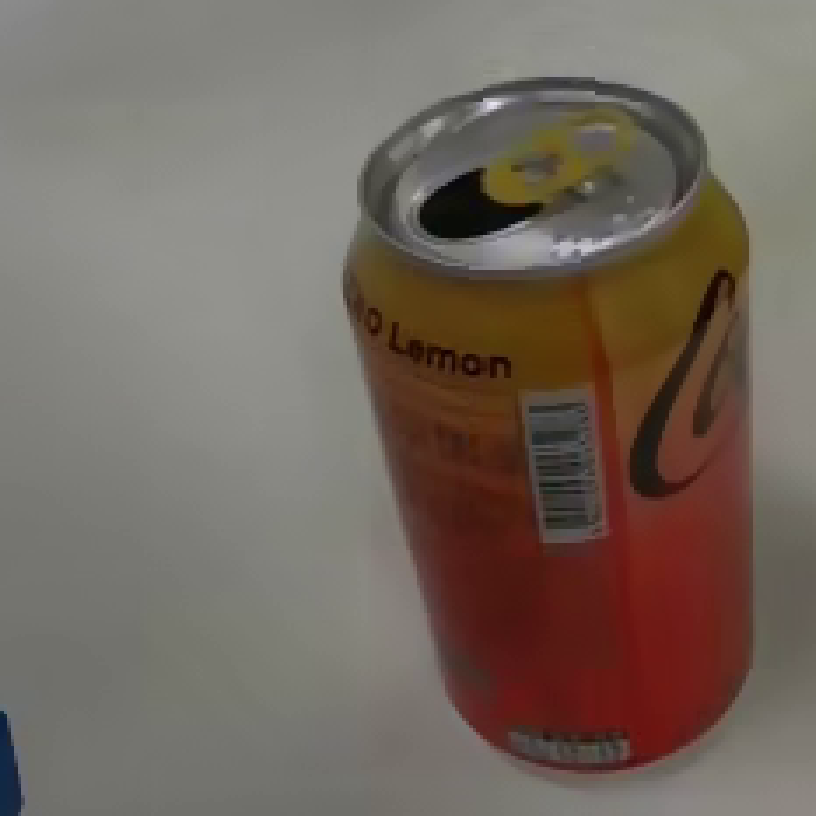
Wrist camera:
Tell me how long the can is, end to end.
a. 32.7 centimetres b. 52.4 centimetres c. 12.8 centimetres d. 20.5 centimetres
c. 12.8 centimetres
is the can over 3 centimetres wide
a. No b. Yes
b. Yes
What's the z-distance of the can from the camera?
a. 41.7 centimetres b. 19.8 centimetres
b. 19.8 centimetres
